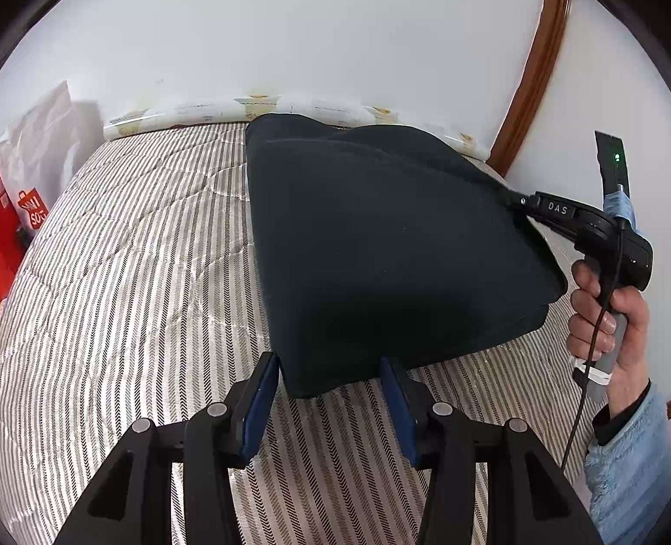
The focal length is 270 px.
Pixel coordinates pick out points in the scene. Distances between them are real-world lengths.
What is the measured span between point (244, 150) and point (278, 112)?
13.5 centimetres

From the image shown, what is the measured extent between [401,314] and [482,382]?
0.108 metres

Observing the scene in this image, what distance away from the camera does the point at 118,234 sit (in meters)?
0.198

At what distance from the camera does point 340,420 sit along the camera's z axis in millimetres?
140

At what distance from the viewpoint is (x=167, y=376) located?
0.431ft

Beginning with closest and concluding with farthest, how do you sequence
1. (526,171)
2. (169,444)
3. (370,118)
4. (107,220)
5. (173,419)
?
(169,444)
(173,419)
(107,220)
(370,118)
(526,171)

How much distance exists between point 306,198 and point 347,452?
167 millimetres

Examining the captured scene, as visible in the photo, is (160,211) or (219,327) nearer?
(219,327)

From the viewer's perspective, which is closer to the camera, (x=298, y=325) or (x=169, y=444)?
(x=169, y=444)

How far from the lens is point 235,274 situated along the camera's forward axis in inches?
7.73

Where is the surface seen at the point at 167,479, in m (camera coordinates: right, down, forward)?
(-0.050, 0.061, 0.049)

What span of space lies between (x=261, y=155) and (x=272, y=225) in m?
0.093

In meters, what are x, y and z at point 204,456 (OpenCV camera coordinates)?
(-0.035, 0.048, 0.051)

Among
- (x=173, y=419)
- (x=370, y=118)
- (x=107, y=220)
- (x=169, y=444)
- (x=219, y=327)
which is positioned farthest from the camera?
(x=370, y=118)

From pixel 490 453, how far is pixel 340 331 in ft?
0.301

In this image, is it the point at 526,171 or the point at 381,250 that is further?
the point at 526,171

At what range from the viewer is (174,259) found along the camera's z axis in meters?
0.193

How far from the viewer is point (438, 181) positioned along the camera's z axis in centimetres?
22.4

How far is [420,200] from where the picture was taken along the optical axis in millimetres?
200

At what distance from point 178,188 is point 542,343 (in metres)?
0.455

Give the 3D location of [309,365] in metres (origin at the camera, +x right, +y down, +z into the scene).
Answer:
(-0.013, 0.046, 0.127)

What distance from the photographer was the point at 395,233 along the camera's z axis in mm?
173

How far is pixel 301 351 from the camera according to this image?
5.01 inches
